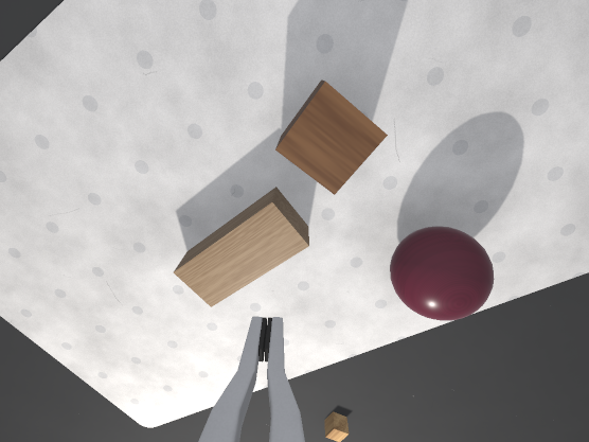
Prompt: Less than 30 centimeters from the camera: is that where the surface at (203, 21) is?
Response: Yep.

